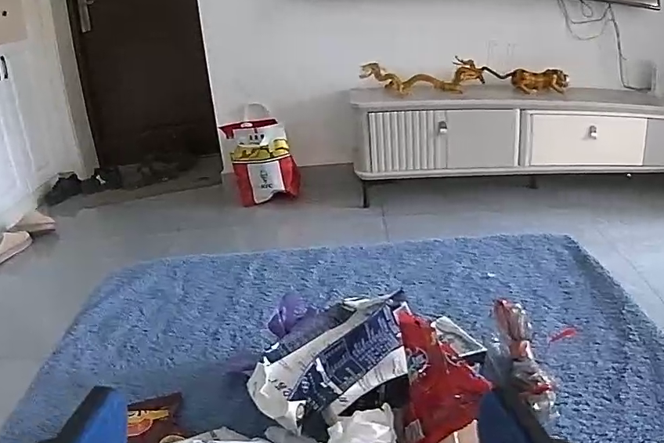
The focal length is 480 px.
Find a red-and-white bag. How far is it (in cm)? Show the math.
Pixel: (259, 150)
Opposite edges: (231, 162), (288, 145)
Span in the image = √((288 − 231)² + (162 − 145)²) = 59 px
True span ≈ 24.6 cm
Depth = focal length × true span / span in the image = 480 × 24.6 / 59 = 200.1 cm
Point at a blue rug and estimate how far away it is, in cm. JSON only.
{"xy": [620, 412], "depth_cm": 29.7}
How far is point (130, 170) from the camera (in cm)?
252.3
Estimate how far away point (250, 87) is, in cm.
196.8
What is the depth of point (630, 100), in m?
1.601
